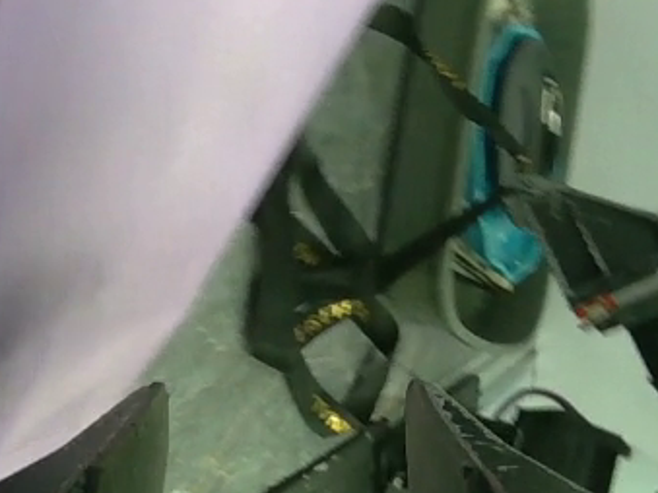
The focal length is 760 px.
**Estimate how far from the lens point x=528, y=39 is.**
60cm.

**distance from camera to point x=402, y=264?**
51cm.

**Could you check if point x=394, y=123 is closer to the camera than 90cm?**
Yep.

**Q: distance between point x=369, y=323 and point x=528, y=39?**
25cm.

